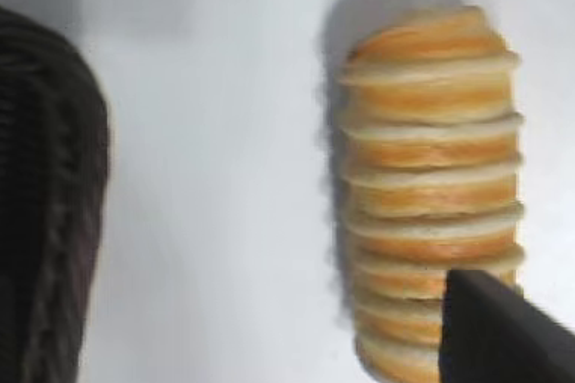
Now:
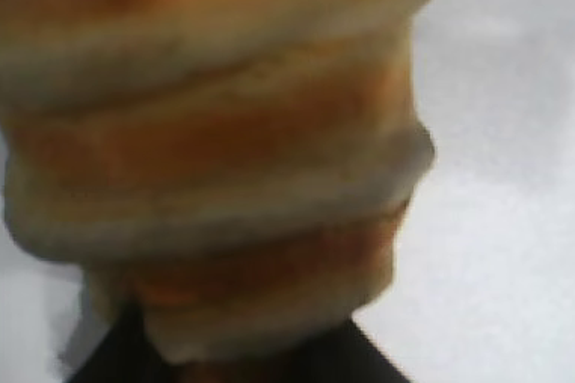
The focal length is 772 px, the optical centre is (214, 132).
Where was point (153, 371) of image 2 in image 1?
on the gripper
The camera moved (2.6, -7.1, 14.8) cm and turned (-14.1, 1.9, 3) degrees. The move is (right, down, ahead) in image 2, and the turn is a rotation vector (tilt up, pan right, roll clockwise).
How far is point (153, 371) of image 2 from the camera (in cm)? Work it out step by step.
In image 1: it moves with the camera, so can't triangulate
Depth ≈ 8.9 cm
